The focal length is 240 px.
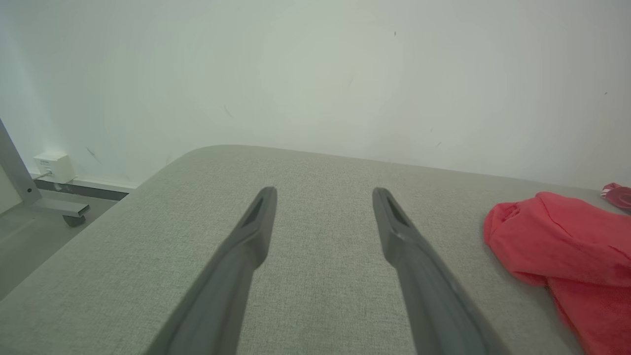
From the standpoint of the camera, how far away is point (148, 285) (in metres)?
0.209

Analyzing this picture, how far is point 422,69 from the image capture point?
0.554 m

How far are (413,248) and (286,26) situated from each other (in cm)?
60.8

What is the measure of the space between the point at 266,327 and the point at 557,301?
0.908ft

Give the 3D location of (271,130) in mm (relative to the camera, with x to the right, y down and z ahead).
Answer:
(-123, -155, 646)

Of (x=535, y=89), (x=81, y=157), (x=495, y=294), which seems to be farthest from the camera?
(x=81, y=157)

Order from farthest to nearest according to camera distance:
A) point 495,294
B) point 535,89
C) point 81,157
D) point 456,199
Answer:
point 81,157 > point 535,89 > point 456,199 > point 495,294

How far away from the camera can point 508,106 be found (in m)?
0.577

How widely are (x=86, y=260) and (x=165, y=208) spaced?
0.096m

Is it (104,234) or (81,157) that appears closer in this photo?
(104,234)

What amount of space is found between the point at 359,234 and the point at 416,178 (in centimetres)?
20.0

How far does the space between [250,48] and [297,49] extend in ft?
0.374

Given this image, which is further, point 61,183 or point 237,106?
point 61,183

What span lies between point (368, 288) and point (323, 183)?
18.1 cm

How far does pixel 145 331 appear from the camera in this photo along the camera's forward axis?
0.177 m

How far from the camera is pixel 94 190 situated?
0.761 meters

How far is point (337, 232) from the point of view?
27.5 cm

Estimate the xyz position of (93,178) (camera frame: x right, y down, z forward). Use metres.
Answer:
(-0.745, -0.029, 0.759)

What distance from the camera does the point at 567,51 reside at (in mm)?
510

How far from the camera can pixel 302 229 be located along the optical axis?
27.7cm

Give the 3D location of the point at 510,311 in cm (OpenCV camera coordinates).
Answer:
(18.2, 11.8, 21.2)

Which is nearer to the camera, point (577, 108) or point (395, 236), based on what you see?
point (395, 236)

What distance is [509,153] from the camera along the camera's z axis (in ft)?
2.078
